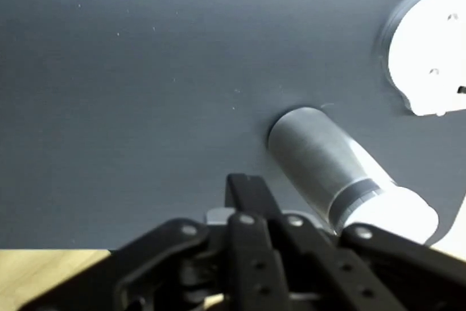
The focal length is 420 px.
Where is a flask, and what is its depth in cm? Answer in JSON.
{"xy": [312, 150], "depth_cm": 48.8}
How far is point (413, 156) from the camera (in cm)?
63.4
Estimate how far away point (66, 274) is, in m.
1.615
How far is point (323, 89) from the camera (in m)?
0.573
